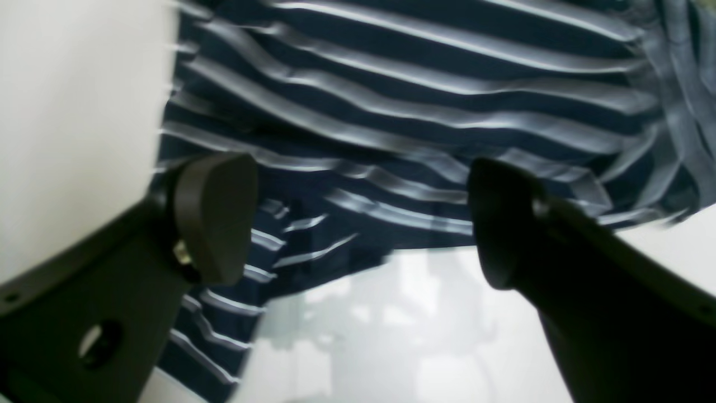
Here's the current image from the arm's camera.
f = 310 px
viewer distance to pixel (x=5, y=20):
0.235 m
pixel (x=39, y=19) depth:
0.237 m
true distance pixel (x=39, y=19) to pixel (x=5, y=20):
0.027 m
